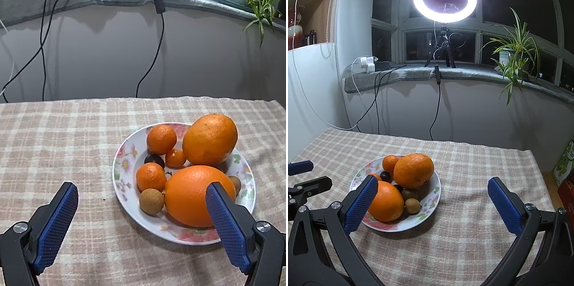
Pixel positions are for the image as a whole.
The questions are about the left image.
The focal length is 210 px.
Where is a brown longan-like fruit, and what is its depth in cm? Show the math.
Location: (151, 201)
Edge pixels: (139, 202), (164, 202)
Size in the image = 164 - 139 = 25 px
Physical size: about 2.5 cm
Distance = focal length * physical size / size in the image = 210 * 2.5 / 25 = 21.0 cm
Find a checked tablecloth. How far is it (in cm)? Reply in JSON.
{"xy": [9, 161], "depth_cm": 24.7}
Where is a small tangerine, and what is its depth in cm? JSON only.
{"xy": [161, 138], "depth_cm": 25.1}
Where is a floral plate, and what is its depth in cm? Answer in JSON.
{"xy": [124, 175], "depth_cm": 23.2}
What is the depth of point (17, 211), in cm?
20.0
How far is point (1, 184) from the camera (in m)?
0.22
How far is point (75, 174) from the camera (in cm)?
25.4
